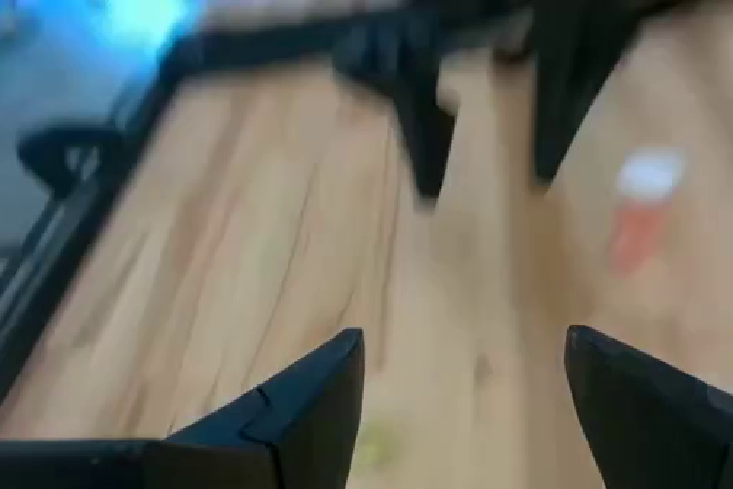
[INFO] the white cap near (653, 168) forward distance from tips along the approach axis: 13.4 centimeters
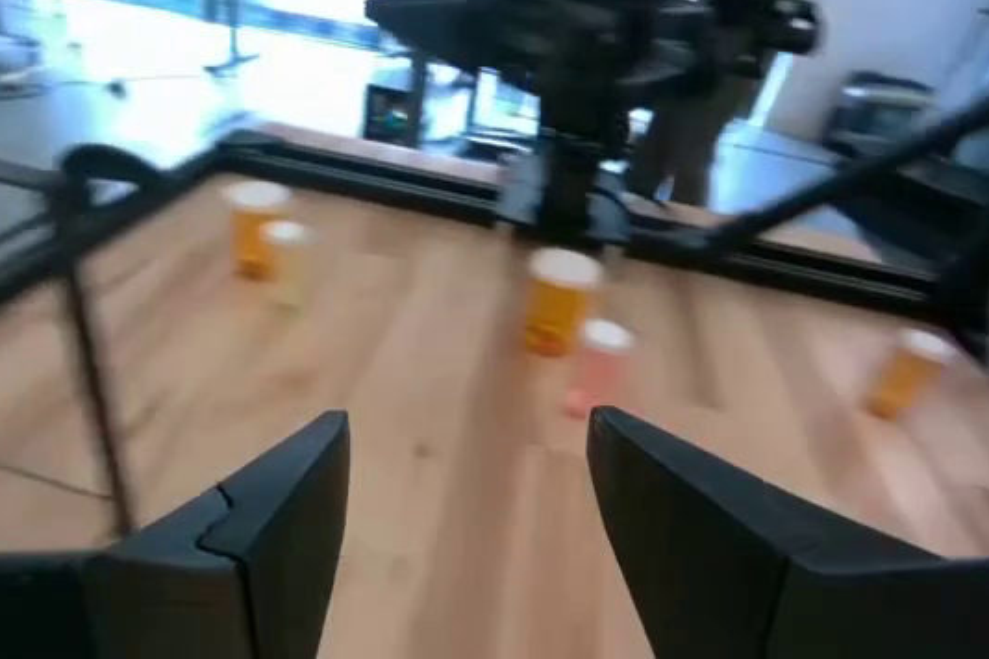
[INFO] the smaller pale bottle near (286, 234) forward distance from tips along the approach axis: 31.4 centimeters
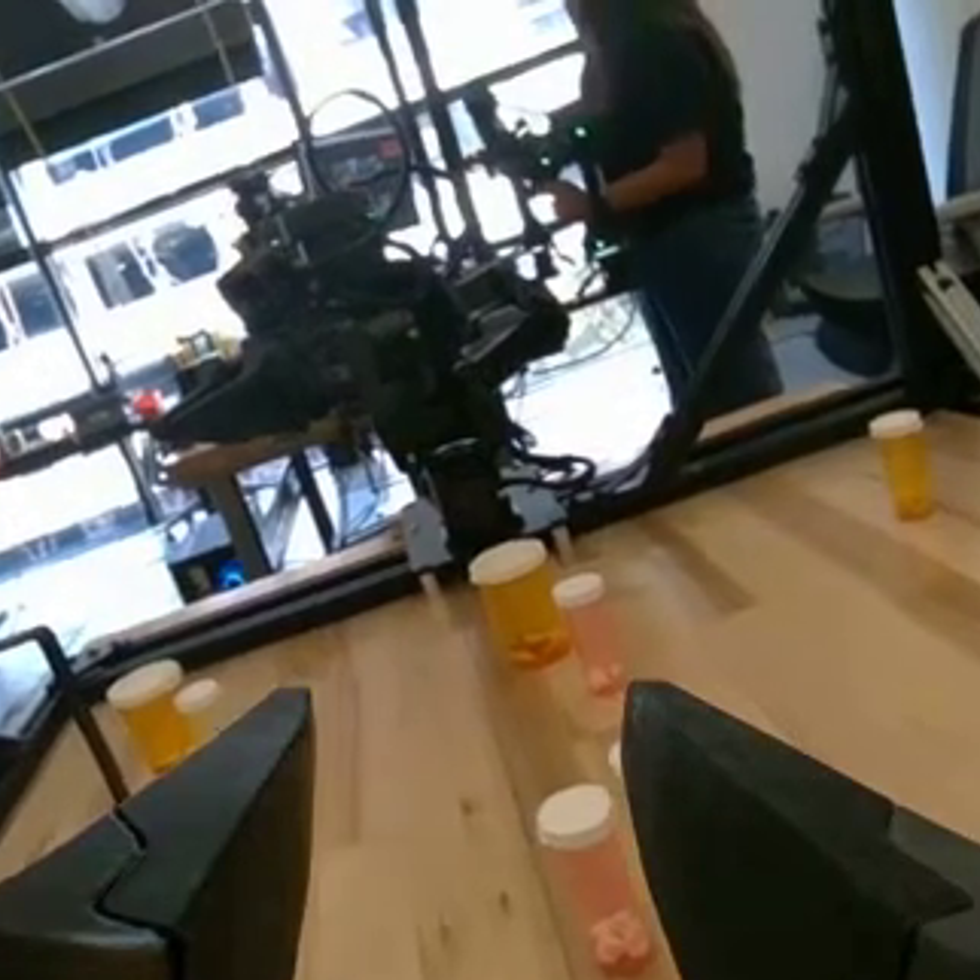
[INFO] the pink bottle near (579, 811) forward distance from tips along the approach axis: 18.6 centimeters
